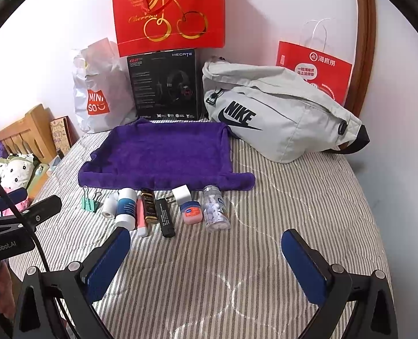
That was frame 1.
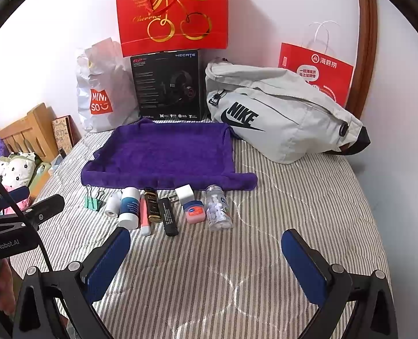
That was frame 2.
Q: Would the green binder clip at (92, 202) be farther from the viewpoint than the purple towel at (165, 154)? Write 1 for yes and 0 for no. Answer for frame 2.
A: 0
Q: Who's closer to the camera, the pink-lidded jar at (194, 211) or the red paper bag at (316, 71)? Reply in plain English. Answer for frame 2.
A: The nearer one is the pink-lidded jar.
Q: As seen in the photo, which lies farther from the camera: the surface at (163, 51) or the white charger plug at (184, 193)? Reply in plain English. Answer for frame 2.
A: the surface at (163, 51)
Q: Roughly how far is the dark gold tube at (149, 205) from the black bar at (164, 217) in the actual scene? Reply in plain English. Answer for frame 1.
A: Roughly 0.039 m.
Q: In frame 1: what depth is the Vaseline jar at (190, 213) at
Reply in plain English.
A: About 0.289 m.
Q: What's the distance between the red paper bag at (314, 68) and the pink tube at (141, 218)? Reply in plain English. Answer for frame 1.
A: Best guess: 0.567 m.
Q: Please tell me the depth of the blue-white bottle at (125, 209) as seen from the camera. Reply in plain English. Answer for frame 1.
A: About 0.274 m.
